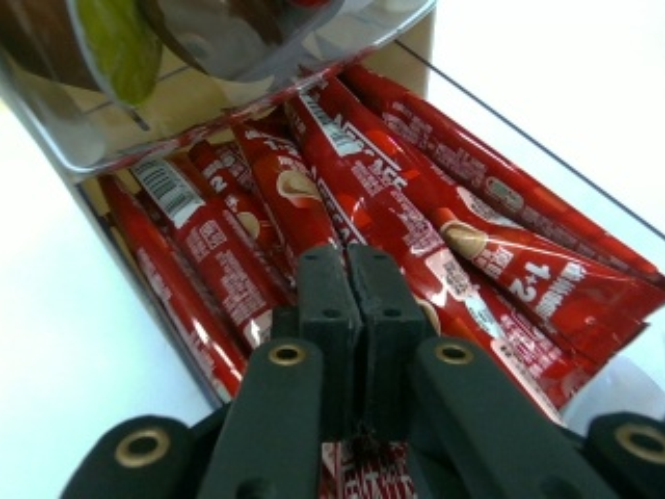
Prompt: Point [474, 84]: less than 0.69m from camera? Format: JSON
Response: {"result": true}

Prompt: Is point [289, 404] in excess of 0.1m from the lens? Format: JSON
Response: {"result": false}

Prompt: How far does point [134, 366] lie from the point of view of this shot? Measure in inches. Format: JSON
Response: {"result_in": 7.3}

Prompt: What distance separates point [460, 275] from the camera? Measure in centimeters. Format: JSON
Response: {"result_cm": 13.3}

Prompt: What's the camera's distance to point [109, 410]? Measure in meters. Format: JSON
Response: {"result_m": 0.174}

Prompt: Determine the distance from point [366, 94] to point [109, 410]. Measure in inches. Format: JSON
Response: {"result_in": 6.2}

